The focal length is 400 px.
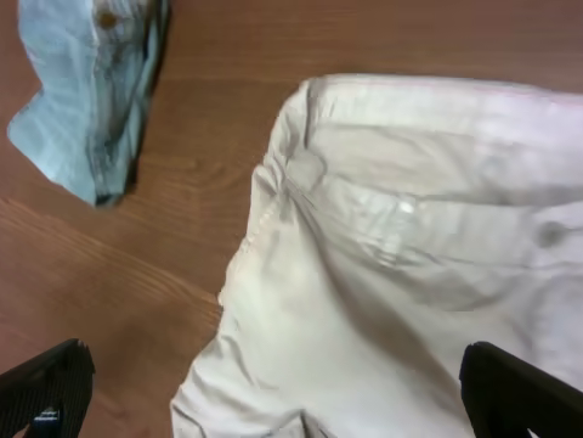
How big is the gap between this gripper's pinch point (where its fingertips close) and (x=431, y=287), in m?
0.229

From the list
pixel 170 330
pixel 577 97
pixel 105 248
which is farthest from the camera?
pixel 105 248

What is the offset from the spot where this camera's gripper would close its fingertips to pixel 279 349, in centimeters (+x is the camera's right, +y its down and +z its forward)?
(-0.5, 6.1, 19.2)

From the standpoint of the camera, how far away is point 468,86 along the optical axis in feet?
0.938

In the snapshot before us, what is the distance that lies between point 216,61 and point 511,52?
0.896 ft

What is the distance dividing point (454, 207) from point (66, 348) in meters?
0.273

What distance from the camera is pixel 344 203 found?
0.334 m

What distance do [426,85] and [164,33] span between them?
0.318 meters

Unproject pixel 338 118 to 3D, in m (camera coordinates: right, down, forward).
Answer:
(0.040, -0.086, 0.341)

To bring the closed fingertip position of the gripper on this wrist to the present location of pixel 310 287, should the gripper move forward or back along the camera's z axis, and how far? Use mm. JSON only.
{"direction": "forward", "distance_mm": 180}

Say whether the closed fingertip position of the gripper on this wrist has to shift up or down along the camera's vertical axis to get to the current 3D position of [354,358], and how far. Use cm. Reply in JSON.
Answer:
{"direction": "down", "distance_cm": 5.9}

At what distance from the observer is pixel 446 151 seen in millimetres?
301

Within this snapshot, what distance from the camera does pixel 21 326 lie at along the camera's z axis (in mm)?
530

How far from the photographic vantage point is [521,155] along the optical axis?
0.275m

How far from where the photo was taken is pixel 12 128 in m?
0.521

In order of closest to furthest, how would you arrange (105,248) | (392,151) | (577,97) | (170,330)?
(577,97) < (392,151) < (170,330) < (105,248)

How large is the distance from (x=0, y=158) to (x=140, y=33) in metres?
0.365

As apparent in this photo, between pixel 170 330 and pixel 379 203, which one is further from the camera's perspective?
pixel 170 330

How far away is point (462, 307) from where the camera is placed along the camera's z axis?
0.286 metres

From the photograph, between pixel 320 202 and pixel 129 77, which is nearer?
pixel 320 202

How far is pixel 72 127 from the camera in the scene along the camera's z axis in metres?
0.469

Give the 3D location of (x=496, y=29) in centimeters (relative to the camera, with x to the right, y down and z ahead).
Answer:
(15.1, -13.9, 29.4)

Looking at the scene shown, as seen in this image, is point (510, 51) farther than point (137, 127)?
No

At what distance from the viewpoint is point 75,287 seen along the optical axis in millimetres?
483

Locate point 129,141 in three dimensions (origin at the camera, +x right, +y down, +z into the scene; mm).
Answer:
(-184, -87, 438)

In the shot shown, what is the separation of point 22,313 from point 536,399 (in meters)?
0.631

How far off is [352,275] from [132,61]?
1.071ft
